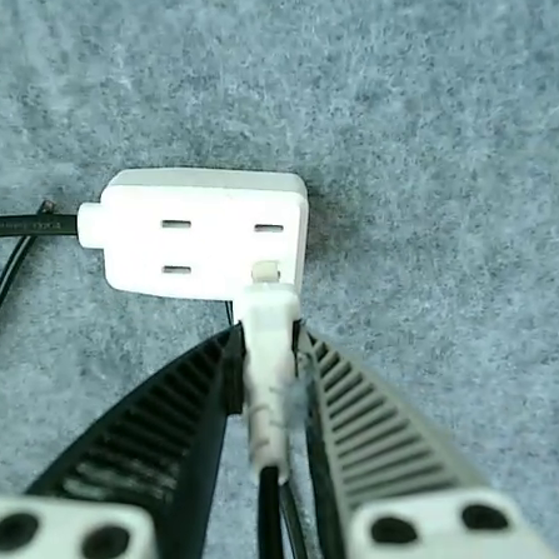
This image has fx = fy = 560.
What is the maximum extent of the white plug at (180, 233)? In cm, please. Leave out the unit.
6.3
